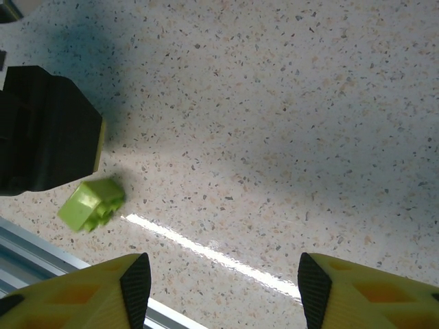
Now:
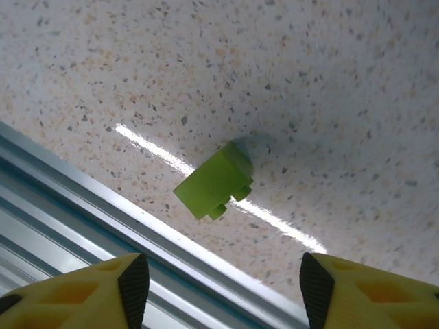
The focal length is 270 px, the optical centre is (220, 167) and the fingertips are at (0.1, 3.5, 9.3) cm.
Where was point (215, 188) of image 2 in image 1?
[82, 208]
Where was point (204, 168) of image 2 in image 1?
[74, 197]
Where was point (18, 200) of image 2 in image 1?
out of view
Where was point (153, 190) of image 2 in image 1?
[61, 229]
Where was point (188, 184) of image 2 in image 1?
[65, 209]
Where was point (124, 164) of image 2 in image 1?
[40, 212]
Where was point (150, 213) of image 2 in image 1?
[61, 248]
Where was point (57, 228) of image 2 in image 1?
out of view
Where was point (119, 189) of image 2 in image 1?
[38, 232]
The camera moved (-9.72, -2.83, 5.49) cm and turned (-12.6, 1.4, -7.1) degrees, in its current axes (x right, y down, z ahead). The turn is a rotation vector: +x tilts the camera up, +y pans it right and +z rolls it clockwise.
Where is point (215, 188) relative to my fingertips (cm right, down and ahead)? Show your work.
Match in image 1: (82, 208)
Lens distortion: small
Without the rotation = (82, 208) rotated by (12.6, -1.4, 7.1) degrees = (74, 131)
Disparity in x = 74 - 215 = -141 px
Pixels from centre = 74 - 220 = -146 px
Depth = (focal length × move right - pixels from centre × move ahead) / disparity = (270 × (-9.72) - (-146) × 5.49) / (-141) = (-2624.4 - (-801.54)) / (-141) = -1822.86 / (-141) = 12.9 cm
Right of the camera = (x - centre x) × depth / focal length = (215 - 220) × 12.9 / 270 = -0.2 cm
Down from the camera = (y - centre y) × depth / focal length = (188 - 167) × 12.9 / 270 = 1.0 cm
From the fingertips = (right, down, depth) - fingertips = (-0.2, 1.0, 12.9) - (0.1, 3.5, 9.3) = (-0.3, -2.5, 3.6) cm
If I closed now, would that point be between the fingertips? no
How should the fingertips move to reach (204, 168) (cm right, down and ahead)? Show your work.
Match in image 1: (74, 197)
Lens distortion: small
Without the rotation = (74, 197) rotated by (12.6, -1.4, 7.1) degrees = (65, 118)
Disparity in x = 65 - 204 = -139 px
Pixels from centre = 65 - 220 = -155 px
Depth = (focal length × move right - pixels from centre × move ahead) / disparity = (270 × (-9.72) - (-155) × 5.49) / (-139) = (-2624.4 - (-850.95)) / (-139) = -1773.45 / (-139) = 12.8 cm
Right of the camera = (x - centre x) × depth / focal length = (204 - 220) × 12.8 / 270 = -0.8 cm
Down from the camera = (y - centre y) × depth / focal length = (168 - 167) × 12.8 / 270 = 0.0 cm
From the fingertips = (right, down, depth) - fingertips = (-0.8, 0.0, 12.8) - (0.1, 3.5, 9.3) = (-0.9, -3.5, 3.5) cm
If I closed now, would that point be between the fingertips? no
